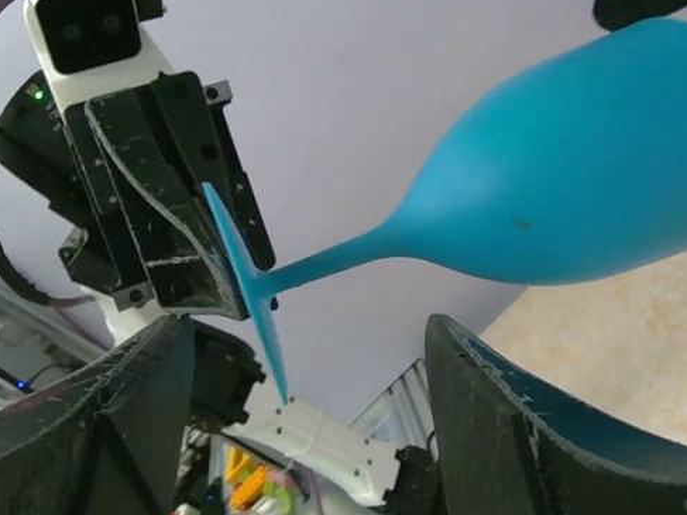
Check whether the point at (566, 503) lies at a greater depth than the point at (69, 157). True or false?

false

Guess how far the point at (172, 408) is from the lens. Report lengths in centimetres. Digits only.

12.4

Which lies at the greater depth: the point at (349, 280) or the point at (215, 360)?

point at (349, 280)

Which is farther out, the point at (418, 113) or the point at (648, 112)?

point at (418, 113)

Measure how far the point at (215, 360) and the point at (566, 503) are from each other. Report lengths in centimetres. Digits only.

56.0

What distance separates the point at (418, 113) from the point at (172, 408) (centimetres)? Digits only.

77.7

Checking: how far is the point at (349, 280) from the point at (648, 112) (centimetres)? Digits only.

77.5

